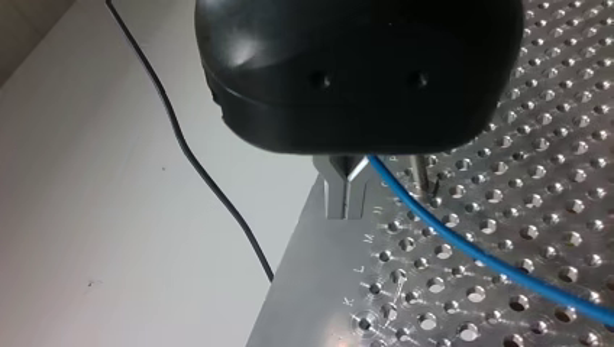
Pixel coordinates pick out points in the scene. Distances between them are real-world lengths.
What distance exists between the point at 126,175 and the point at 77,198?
181 mm

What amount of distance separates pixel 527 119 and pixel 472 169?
0.163 feet

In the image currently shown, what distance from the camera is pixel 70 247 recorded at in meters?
1.32

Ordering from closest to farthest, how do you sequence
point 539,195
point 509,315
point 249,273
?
1. point 509,315
2. point 539,195
3. point 249,273

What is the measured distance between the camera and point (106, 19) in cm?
211.1

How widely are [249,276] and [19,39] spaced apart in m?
1.87

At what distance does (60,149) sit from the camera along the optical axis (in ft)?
5.33

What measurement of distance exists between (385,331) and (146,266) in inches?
43.12

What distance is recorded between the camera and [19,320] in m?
1.23

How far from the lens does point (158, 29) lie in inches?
75.26

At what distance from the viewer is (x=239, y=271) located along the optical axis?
3.642 ft

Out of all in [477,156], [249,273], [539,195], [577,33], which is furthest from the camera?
[249,273]

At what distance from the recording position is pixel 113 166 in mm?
1472

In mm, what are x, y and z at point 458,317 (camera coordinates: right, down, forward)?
(74, 66, 222)

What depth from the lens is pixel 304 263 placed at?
0.866 feet

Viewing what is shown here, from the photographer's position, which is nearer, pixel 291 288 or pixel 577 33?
pixel 291 288

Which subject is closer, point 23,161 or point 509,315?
point 509,315

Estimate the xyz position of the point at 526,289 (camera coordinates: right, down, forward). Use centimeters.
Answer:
(10.6, 5.1, 21.9)

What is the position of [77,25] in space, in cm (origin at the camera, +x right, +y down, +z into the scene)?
(-115.5, -79.9, 217.4)

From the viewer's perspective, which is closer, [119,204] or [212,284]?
[212,284]

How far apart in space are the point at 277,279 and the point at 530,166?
16.2cm

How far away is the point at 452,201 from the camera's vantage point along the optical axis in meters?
0.26

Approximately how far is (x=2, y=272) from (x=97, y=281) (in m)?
0.39
